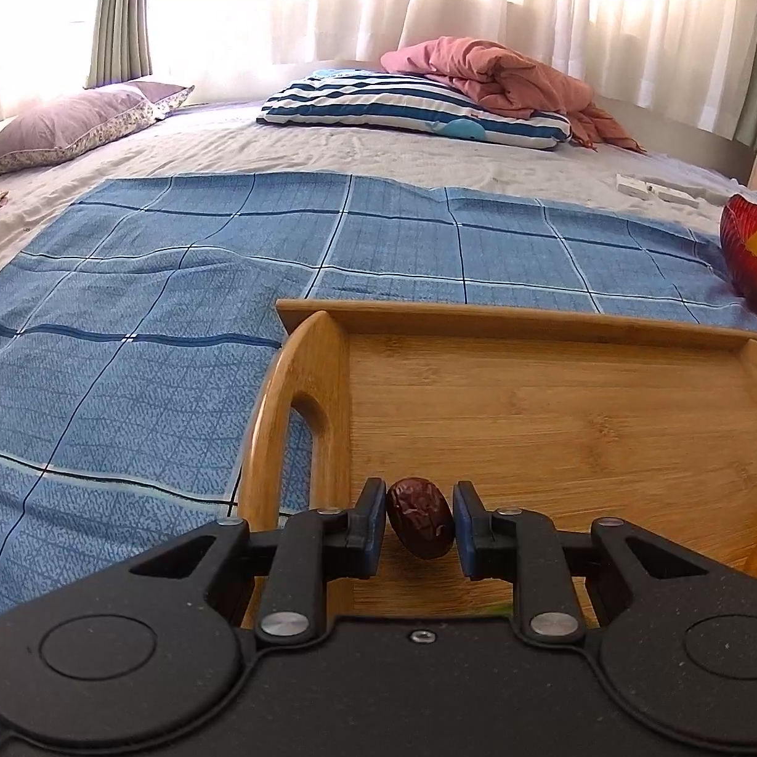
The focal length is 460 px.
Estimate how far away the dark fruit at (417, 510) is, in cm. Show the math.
Physical span ≈ 2.9 cm
Edges: (401, 479), (440, 556)
Span in pixels = √((440 − 401)² + (556 − 479)²) = 86 px
Depth = focal length × physical span / span in pixels = 460 × 2.9 / 86 = 15.5 cm
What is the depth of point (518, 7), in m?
1.112
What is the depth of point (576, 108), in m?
1.102
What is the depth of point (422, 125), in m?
0.860
